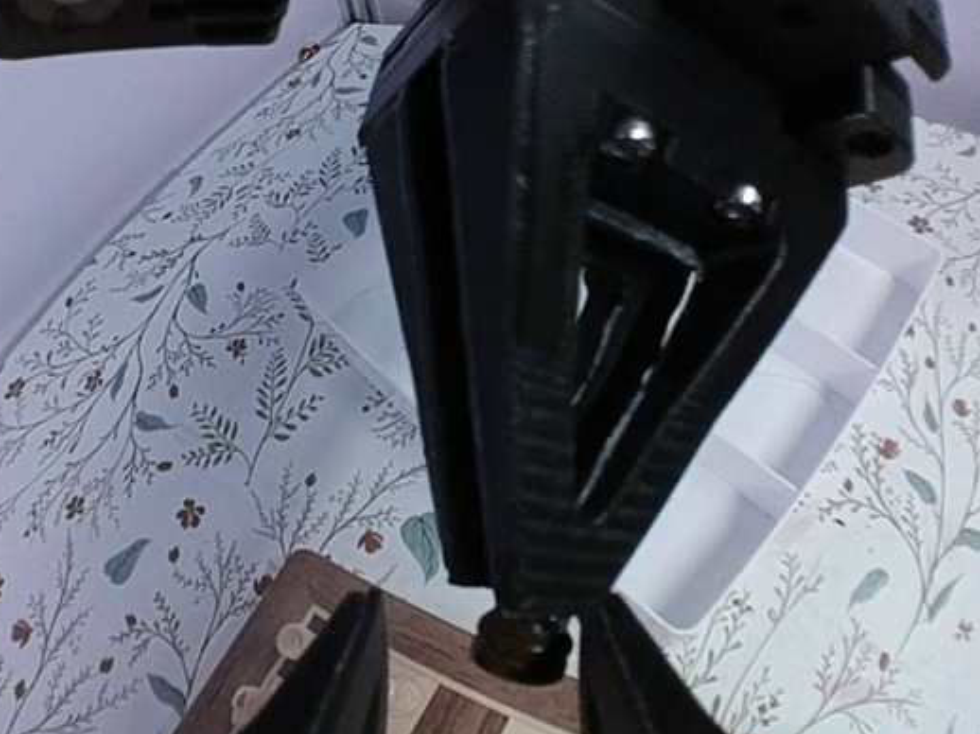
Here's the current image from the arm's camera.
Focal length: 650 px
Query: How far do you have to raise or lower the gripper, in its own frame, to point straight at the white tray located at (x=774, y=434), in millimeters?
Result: Down: 98 millimeters
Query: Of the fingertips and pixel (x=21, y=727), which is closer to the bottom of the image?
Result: Pixel (x=21, y=727)
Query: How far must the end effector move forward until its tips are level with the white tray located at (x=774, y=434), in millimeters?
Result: ~167 millimeters
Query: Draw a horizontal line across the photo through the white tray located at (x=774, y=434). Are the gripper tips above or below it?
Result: Below
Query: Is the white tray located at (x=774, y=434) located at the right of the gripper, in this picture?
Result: Yes
